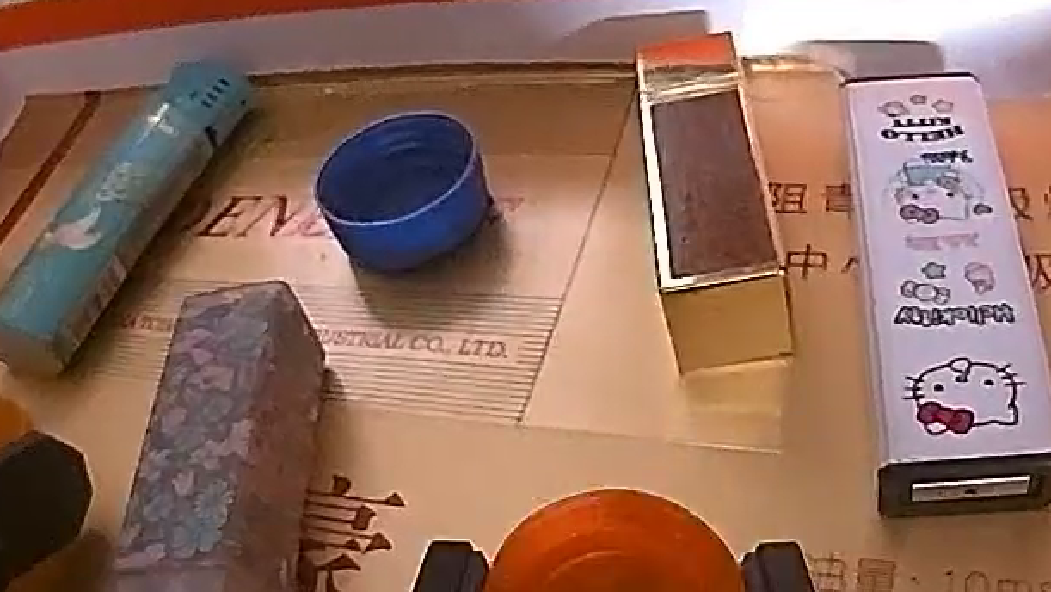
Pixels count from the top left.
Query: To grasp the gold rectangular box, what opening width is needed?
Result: ~17 mm
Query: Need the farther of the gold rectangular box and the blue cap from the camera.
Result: the blue cap
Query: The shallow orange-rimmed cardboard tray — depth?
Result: ~173 mm
